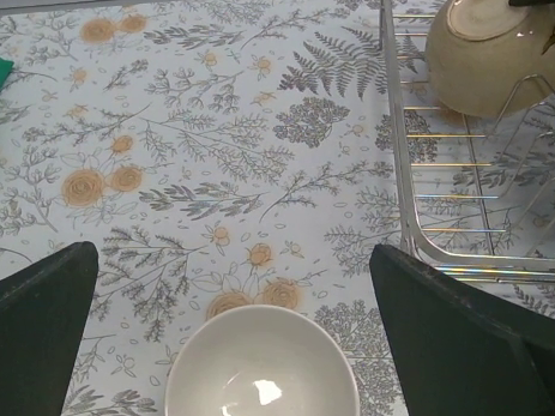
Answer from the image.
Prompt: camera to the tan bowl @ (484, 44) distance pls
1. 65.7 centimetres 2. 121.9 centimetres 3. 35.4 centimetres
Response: 3. 35.4 centimetres

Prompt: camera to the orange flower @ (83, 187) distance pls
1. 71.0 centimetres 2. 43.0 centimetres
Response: 2. 43.0 centimetres

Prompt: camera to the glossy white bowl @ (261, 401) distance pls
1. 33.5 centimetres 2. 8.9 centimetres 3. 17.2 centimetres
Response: 1. 33.5 centimetres

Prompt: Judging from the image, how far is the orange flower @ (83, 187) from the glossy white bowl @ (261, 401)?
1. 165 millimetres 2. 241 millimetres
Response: 2. 241 millimetres

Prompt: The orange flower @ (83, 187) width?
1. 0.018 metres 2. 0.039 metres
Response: 2. 0.039 metres

